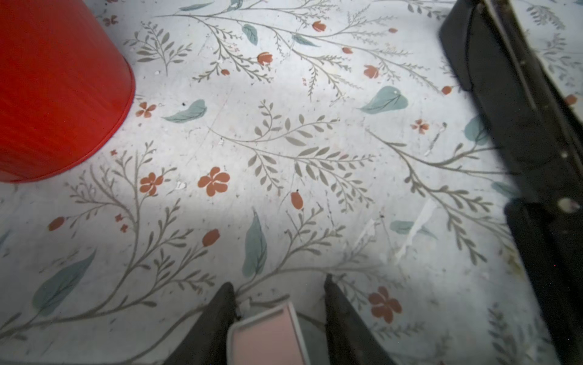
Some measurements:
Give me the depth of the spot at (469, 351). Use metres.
0.091 m
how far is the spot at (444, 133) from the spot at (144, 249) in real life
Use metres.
0.186 m
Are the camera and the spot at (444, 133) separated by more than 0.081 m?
Yes
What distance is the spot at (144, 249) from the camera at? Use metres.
0.105 m
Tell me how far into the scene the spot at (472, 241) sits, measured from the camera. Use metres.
0.108 m
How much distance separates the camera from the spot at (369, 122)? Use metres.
0.132 m
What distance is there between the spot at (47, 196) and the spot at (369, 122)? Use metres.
0.193 m
